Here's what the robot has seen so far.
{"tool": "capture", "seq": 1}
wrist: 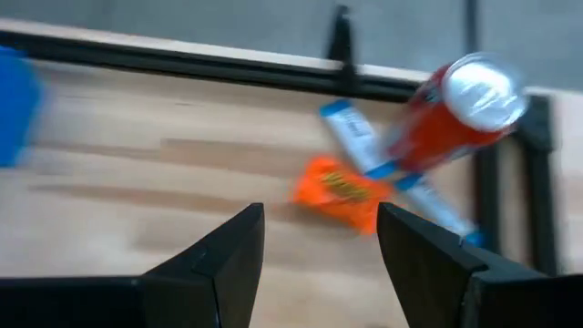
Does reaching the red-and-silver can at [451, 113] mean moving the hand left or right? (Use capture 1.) I'd say right.
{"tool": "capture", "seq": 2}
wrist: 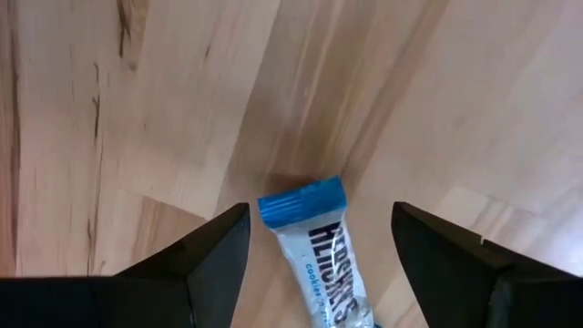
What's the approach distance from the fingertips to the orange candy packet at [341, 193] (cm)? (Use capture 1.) Looks like 16.2 centimeters.
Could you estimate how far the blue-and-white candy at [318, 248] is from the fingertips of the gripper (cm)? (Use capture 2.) The blue-and-white candy at [318, 248] is 1.7 centimeters away.
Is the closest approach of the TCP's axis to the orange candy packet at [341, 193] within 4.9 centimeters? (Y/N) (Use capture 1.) N
